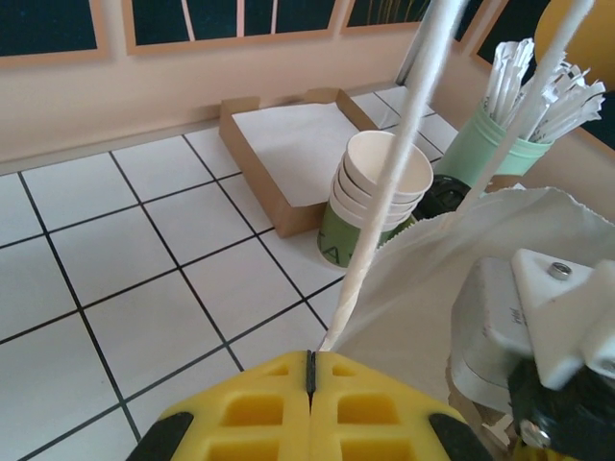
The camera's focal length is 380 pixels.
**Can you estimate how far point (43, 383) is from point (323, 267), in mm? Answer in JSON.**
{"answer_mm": 292}

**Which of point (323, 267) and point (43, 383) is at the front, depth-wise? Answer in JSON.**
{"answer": "point (43, 383)"}

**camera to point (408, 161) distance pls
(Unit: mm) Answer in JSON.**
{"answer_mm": 378}

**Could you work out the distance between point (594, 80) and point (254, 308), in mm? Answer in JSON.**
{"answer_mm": 642}

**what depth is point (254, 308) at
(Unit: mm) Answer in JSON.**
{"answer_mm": 402}

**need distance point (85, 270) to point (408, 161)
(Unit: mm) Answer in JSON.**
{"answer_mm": 343}

